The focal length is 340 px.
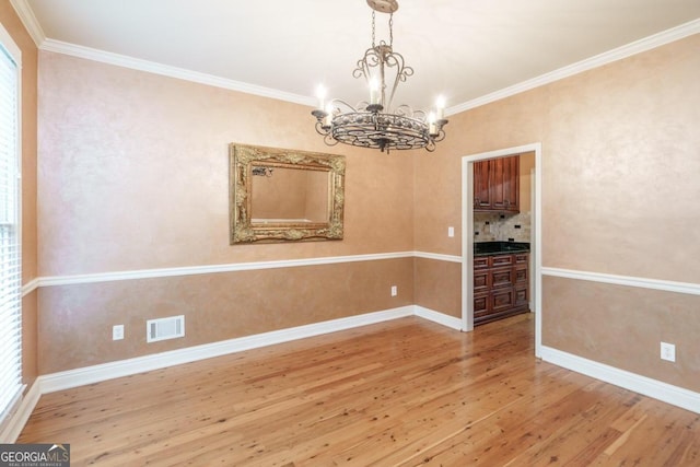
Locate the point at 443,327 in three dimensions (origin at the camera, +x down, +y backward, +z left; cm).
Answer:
(117, -425, -116)

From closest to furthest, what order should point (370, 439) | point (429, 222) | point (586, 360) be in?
point (370, 439)
point (586, 360)
point (429, 222)

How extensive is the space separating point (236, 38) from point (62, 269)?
2.27m

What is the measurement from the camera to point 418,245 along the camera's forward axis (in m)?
4.72

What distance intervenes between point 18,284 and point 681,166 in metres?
4.53

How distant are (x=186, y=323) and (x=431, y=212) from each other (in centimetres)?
312

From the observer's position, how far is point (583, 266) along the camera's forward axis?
119 inches

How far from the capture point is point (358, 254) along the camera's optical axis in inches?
169

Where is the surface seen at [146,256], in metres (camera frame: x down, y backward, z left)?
(0.20, -3.04, 1.81)

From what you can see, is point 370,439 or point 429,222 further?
point 429,222

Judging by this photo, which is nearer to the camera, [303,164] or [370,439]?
[370,439]

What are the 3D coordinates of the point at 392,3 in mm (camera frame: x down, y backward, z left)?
(-1428, -2133, -262)

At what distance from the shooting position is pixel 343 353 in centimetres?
344

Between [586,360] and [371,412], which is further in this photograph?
[586,360]

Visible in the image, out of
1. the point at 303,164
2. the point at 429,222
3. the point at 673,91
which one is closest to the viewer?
the point at 673,91

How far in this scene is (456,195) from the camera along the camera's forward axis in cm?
416

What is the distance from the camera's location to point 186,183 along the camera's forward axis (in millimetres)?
3201

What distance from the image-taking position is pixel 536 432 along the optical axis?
2184mm

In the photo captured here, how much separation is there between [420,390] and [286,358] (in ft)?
4.40

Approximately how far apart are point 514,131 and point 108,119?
376 centimetres

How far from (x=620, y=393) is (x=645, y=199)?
1514 millimetres

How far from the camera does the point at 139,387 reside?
275 centimetres

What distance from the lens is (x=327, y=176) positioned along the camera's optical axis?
4008 mm
